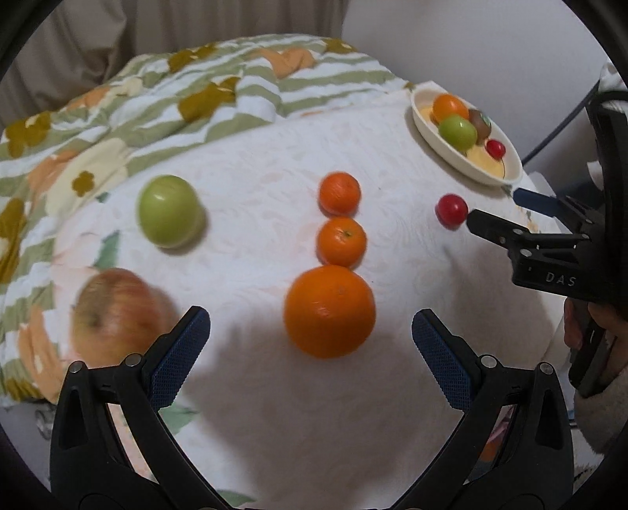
Find the true width of the large orange at (330, 303).
a: 20cm
b: 5cm
c: 13cm
d: 8cm
b
